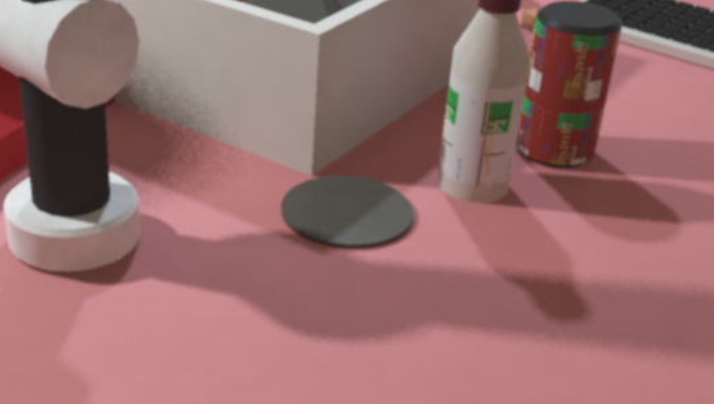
direct distance the coaster at (346, 212)–the can at (567, 82)	20.5 centimeters.
point (68, 131) camera depth	68.7 centimeters.
depth of the can at (567, 82)	85.8 centimeters.
the coaster at (346, 212) distance to camera	80.9 centimeters.
depth of the bottle at (485, 98)	79.8 centimeters.
camera-to-point (251, 77) distance	85.3 centimeters.
